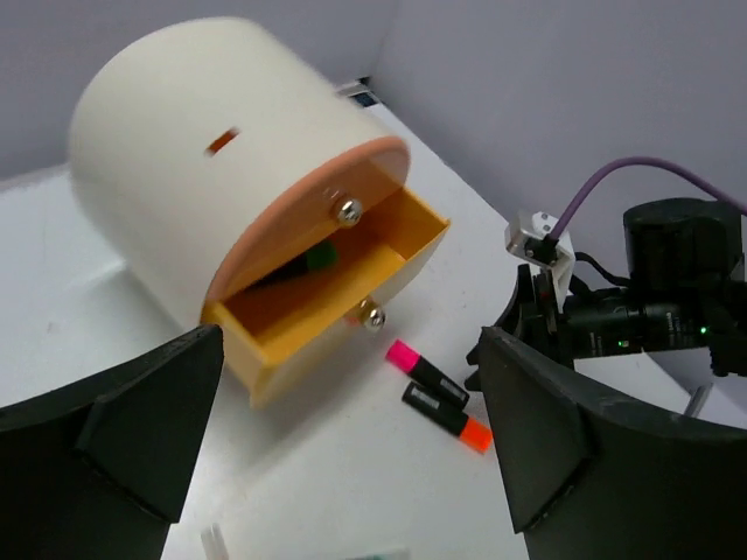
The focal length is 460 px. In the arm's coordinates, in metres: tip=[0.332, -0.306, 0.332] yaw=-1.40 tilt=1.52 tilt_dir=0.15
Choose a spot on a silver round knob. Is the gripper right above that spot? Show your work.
Silver round knob: at (346, 209)
Spot straight below the gripper: (236, 509)
Gap right in the image ≈ 0.025 m
Gap up in the image ≈ 0.162 m
Image right, in the arm's axes = (cos(yaw), sin(yaw)) = (cos(-1.40), sin(-1.40)) = (0.170, -0.985)
Image up, in the arm's axes = (-sin(yaw), cos(yaw)) = (0.985, 0.170)
Move = gap right × image right + gap up × image up = 0.025 × (0.170, -0.985) + 0.162 × (0.985, 0.170) = (0.164, 0.003) m
New position = tip + move = (0.332, -0.306) + (0.164, 0.003) = (0.496, -0.303) m
Length of the move = √(0.164² + 0.003²) = 0.164 m
Lined up (within 0.02 m)? 0.164 ≥ 0.02, so no
